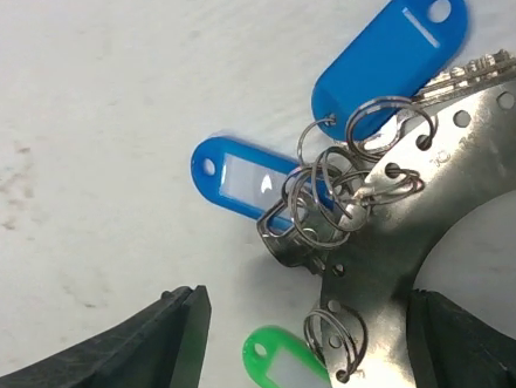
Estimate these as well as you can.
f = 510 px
Where should a robot be, left or right of the blue-tagged key near (x=412, y=38), to push it away from the side edge of the picture it's nearest?
1) right 2) left
1
From the camera's view, would pushing the green tag near (x=284, y=368) on its right side make it slide toward the blue-tagged key near (x=412, y=38)?
1) no 2) yes
1
